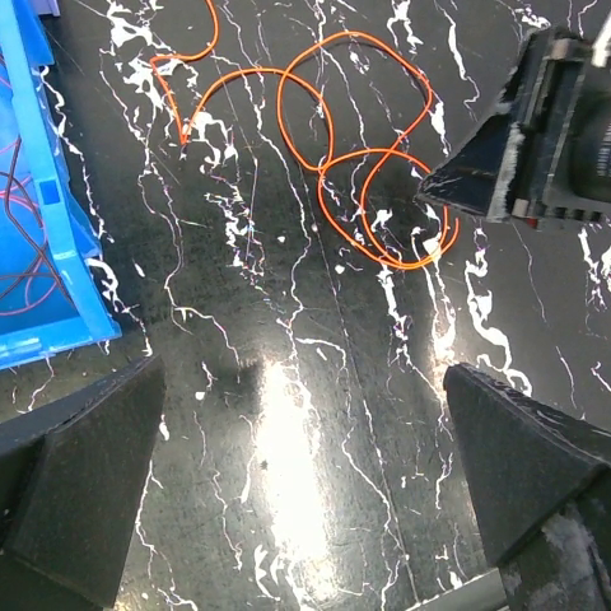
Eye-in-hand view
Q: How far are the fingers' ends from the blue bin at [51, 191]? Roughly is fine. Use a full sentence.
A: The Euclidean distance from the gripper fingertips to the blue bin at [51, 191] is 16 centimetres.
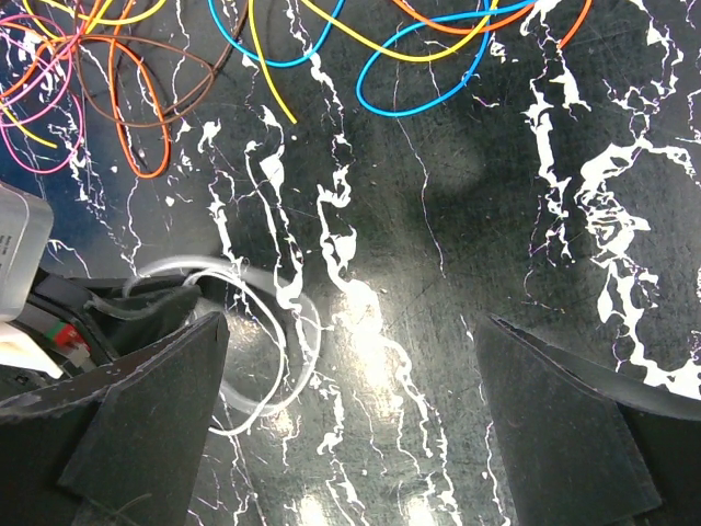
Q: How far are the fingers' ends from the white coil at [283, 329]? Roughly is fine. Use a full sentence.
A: The Euclidean distance from the gripper fingertips to the white coil at [283, 329] is 13 centimetres.
